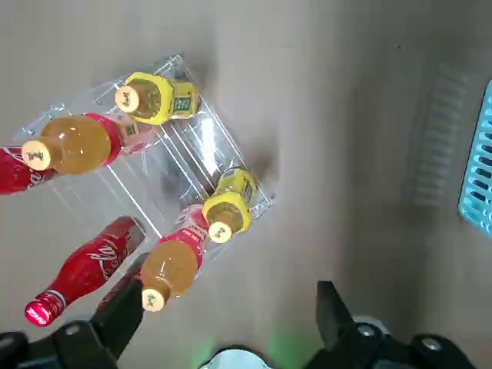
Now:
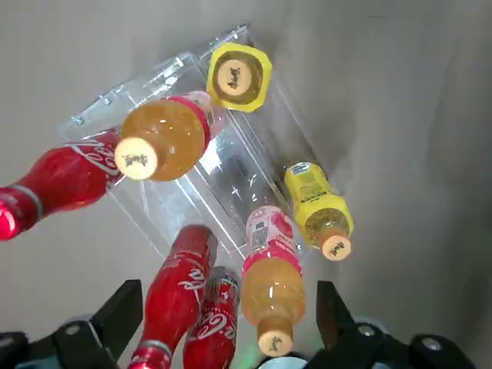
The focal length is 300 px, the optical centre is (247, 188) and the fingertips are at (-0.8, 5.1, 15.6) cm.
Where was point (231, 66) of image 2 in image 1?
[123, 91]
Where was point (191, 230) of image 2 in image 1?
[118, 219]
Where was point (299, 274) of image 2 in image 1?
[195, 255]
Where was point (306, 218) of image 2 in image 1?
[207, 210]
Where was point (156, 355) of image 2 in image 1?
[52, 300]
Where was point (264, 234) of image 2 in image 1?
[181, 225]
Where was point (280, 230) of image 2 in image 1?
[196, 222]
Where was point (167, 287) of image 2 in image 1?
[80, 256]
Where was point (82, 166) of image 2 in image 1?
[10, 163]
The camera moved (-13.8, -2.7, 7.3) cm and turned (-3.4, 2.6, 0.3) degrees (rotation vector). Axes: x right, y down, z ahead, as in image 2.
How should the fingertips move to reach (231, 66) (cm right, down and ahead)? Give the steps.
Same point in image 1: (123, 91)
Lens distortion: small
With the camera's turn undone = (123, 91) rotated by (3.4, -2.6, -0.3) degrees = (103, 69)
Parallax in x = 103 - 231 = -128 px
Pixels from centre = 103 - 247 = -144 px
Depth = (focal length * move right - pixels from centre * move ahead) / parallax = (300 * (-13.8) - (-144) * 7.3) / (-128) = (-4140 - (-1051.2)) / (-128) = -3088.8 / (-128) = 24.1 cm
Right of the camera = (x - centre x) * depth / focal length = (231 - 247) * 24.1 / 300 = -1.3 cm
Down from the camera = (y - centre y) * depth / focal length = (66 - 188) * 24.1 / 300 = -9.8 cm
From the fingertips = (right, down, depth) - fingertips = (-1.3, -9.8, 24.1) - (-0.8, 5.1, 15.6) = (-0.5, -14.9, 8.5) cm
Between the fingers? no
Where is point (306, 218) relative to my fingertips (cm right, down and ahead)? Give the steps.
Same point in image 1: (207, 210)
Lens distortion: small
With the camera's turn undone = (207, 210) rotated by (3.4, -2.6, -0.3) degrees = (193, 192)
Parallax in x = 193 - 306 = -113 px
Pixels from centre = 193 - 247 = -54 px
Depth = (focal length * move right - pixels from centre * move ahead) / parallax = (300 * (-13.8) - (-54) * 7.3) / (-113) = (-4140 - (-394.2)) / (-113) = -3745.8 / (-113) = 33.1 cm
Right of the camera = (x - centre x) * depth / focal length = (306 - 247) * 33.1 / 300 = 6.5 cm
Down from the camera = (y - centre y) * depth / focal length = (218 - 188) * 33.1 / 300 = 3.3 cm
From the fingertips = (right, down, depth) - fingertips = (6.5, 3.3, 33.1) - (-0.8, 5.1, 15.6) = (7.3, -1.8, 17.5) cm
Between the fingers? no
